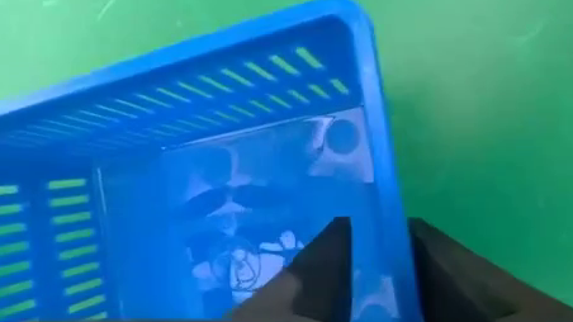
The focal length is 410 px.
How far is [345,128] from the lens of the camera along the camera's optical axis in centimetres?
14.4

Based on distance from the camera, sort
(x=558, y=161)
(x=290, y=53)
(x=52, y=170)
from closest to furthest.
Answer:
(x=290, y=53) < (x=558, y=161) < (x=52, y=170)

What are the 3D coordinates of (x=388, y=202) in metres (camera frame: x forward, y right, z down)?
(0.077, 0.020, 0.008)

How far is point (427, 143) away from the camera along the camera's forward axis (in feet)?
0.444

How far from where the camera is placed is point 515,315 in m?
0.053

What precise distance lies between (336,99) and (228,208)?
6.2cm

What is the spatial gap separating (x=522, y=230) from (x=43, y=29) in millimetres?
217

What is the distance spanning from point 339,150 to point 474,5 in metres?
0.066

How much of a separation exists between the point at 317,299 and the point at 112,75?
0.246 feet

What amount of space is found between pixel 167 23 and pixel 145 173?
6.2 cm

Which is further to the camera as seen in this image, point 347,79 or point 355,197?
point 355,197

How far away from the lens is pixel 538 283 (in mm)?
123

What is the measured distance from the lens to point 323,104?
138 mm

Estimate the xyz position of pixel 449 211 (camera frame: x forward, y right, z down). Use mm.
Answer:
(133, 55, 17)

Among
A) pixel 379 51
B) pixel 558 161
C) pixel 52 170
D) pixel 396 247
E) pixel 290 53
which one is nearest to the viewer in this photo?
pixel 396 247

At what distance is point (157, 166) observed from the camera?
0.574ft

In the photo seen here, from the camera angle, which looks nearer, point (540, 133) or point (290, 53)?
point (290, 53)

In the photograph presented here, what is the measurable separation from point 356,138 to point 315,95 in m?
0.023

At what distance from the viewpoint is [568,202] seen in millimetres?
119

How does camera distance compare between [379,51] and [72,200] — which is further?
[72,200]

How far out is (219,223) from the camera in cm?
16.6

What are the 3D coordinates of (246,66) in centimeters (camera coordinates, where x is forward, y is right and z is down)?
(10.4, -1.0, -2.3)

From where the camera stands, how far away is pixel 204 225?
0.168m
